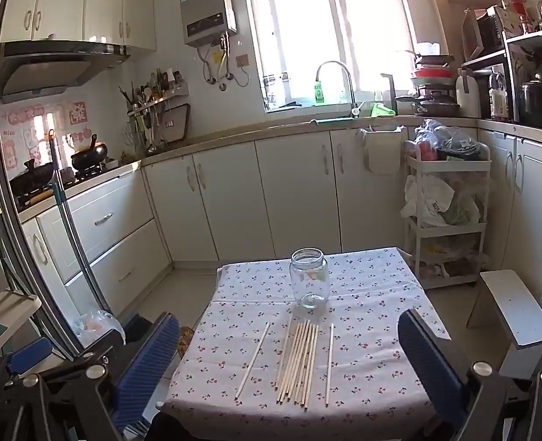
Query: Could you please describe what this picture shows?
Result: A kitchen with pale cabinets along the walls and a table in the middle holding a clear jar and several thin sticks, with dark robot arms on either side.
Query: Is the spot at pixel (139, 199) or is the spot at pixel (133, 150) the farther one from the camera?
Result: spot at pixel (133, 150)
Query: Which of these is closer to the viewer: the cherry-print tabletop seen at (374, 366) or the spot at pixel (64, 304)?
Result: cherry-print tabletop seen at (374, 366)
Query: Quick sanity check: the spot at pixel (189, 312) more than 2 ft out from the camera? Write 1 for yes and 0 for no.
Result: 1
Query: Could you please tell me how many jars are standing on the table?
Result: One jar
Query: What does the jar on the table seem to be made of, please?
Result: It seems to be made of clear glass or plastic.
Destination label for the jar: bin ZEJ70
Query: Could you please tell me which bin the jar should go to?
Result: Bin ZEJ70
